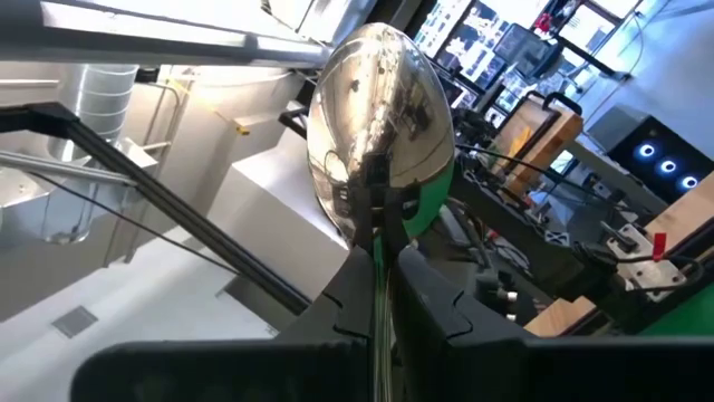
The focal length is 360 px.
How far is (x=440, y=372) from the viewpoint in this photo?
6.5 centimetres

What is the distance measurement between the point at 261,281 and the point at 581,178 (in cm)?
238.0

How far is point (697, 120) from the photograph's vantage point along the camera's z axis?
2.20 meters

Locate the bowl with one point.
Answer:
(379,101)

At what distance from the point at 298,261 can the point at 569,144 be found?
4.02 m

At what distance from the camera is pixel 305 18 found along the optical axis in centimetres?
357.7

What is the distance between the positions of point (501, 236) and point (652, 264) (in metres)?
0.23

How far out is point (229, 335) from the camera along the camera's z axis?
14.594ft

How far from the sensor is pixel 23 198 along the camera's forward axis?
2.01 m

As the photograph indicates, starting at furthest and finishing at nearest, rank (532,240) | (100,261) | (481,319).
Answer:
(100,261) → (532,240) → (481,319)

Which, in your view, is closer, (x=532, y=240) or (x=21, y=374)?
(x=532, y=240)

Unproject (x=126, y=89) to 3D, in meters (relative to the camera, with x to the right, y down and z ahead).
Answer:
(-1.219, -0.590, 1.919)

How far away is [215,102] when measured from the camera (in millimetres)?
3888

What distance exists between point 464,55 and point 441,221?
479.3 cm

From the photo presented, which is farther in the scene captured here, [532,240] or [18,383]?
[18,383]

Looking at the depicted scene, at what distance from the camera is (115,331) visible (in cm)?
379.1

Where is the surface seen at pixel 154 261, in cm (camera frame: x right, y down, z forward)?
(-254.0, 76.8, 456.4)

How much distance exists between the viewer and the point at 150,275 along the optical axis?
174.14 inches
